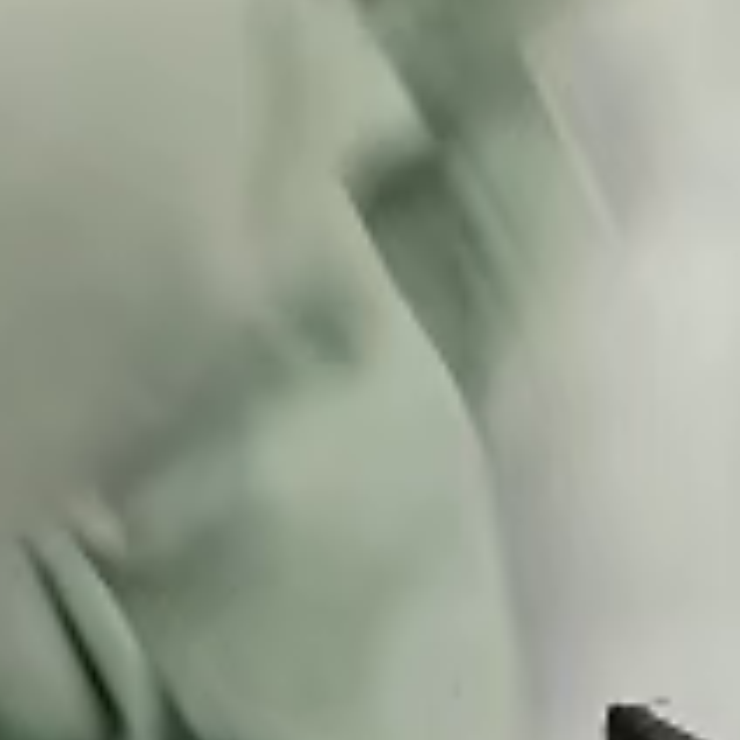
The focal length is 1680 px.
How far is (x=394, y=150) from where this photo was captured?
0.938ft

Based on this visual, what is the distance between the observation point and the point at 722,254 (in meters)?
0.286

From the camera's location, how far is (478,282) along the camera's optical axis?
0.286 meters

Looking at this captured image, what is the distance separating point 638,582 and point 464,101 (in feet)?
0.284

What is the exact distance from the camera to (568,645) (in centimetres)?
28.5

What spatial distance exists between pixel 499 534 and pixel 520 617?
15 mm

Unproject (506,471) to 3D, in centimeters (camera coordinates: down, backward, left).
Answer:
(1.7, -28.6, -2.3)

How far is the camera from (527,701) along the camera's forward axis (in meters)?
0.285

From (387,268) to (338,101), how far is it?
2.9 centimetres

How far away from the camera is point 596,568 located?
0.285 meters

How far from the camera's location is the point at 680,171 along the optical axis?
0.939 ft

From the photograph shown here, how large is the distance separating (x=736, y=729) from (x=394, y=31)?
0.431 ft

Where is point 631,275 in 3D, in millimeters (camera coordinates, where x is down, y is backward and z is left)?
(-16, -286, -44)

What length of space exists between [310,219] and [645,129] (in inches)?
2.35

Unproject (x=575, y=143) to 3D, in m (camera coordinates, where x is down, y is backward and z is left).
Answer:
(-0.038, -0.286, -0.034)

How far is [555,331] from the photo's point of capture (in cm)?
28.6

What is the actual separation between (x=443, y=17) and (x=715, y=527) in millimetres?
97

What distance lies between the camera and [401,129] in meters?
0.286
